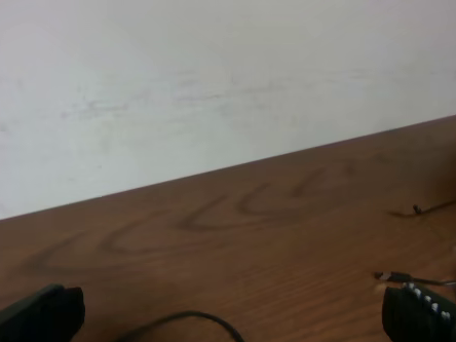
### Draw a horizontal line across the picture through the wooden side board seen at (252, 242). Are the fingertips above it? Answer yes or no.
no

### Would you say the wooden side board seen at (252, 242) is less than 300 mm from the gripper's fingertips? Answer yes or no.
no

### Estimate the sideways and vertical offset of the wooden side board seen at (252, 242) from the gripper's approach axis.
right by 23 mm and down by 213 mm

